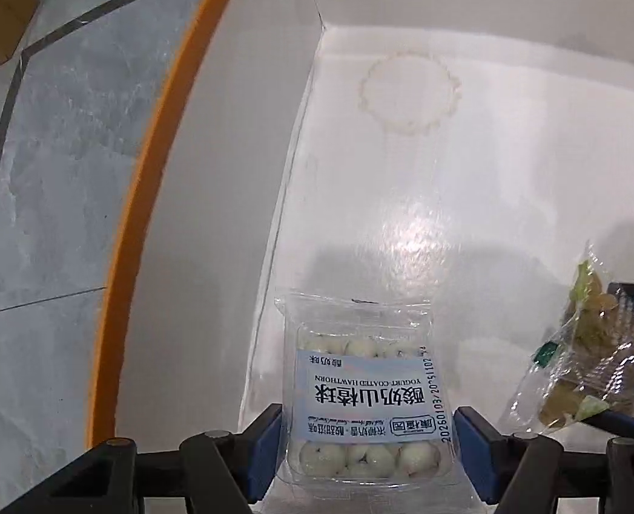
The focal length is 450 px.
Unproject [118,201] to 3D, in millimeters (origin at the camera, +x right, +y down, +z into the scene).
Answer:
(-376, -112, 793)

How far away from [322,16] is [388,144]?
10.0cm

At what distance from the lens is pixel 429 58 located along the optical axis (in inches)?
9.71

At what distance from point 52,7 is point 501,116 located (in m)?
1.470

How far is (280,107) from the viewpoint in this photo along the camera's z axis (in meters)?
0.229

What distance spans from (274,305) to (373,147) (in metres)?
0.100

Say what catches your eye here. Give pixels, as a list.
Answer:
- nut bag [585,352]

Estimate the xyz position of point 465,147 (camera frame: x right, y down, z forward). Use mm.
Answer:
(78, -61, 230)

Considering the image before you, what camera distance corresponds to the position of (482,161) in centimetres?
22.6

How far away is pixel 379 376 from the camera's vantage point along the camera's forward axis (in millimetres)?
148

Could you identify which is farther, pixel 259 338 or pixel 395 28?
pixel 395 28

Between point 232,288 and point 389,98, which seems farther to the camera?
point 389,98

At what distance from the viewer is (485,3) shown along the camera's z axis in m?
0.215

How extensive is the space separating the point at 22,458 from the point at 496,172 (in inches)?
39.81

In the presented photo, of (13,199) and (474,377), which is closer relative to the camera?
(474,377)

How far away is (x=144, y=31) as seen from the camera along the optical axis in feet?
2.976

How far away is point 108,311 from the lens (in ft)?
0.393

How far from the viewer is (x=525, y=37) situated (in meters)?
0.231
